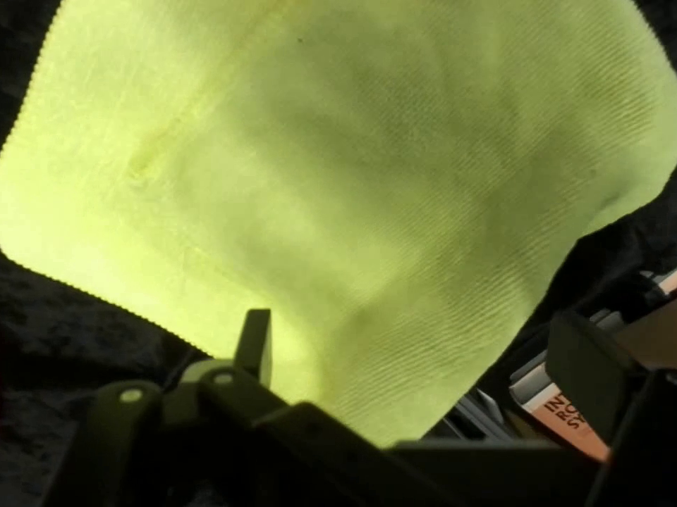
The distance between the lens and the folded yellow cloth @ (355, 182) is 18 centimeters.
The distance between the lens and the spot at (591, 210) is 18 centimeters.
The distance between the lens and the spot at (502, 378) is 77 centimeters.
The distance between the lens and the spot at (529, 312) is 19 centimeters.
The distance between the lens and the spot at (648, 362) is 64 centimeters.
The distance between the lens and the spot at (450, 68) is 17 centimeters.
